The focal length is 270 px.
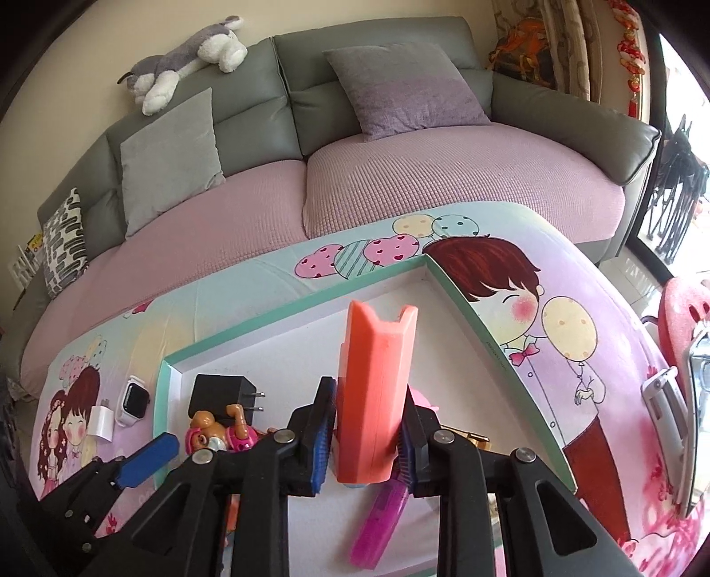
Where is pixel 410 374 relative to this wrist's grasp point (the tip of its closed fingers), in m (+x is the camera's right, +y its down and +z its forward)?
(0.038, 0.011, 0.077)

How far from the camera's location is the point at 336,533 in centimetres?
14.0

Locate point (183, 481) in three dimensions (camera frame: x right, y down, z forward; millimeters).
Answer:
(-49, 47, 53)

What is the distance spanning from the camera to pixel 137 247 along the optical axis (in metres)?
0.550

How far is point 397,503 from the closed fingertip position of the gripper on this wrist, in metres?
0.087

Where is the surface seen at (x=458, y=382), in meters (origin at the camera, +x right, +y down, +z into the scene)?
(0.075, 0.053, 0.193)

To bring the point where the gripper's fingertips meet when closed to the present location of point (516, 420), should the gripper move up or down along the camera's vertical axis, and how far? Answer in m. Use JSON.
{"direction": "down", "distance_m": 0.041}

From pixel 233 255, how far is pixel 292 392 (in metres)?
0.293

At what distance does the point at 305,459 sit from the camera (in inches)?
2.84

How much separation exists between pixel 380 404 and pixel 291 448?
32mm

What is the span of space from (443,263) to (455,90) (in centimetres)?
72.0

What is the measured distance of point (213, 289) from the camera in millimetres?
335

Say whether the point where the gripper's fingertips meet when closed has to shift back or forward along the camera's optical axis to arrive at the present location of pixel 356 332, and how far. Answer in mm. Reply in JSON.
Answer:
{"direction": "back", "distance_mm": 45}

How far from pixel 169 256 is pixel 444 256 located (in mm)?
516

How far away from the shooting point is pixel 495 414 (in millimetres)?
171

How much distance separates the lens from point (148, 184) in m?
0.586

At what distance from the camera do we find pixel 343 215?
422mm

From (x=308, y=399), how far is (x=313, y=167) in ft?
2.031

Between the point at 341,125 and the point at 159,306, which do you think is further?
the point at 341,125

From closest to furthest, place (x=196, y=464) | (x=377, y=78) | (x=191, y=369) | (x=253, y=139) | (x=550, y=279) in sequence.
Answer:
(x=196, y=464), (x=550, y=279), (x=191, y=369), (x=377, y=78), (x=253, y=139)

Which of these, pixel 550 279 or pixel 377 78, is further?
pixel 377 78

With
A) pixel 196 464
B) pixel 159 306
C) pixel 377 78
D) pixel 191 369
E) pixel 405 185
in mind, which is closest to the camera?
pixel 196 464

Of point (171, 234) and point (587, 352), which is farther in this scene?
point (171, 234)

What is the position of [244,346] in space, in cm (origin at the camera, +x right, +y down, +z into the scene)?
(-11.4, 3.3, 25.2)

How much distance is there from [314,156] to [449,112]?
42.9 cm

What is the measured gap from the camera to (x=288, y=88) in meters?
0.687

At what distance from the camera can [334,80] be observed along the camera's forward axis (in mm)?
665
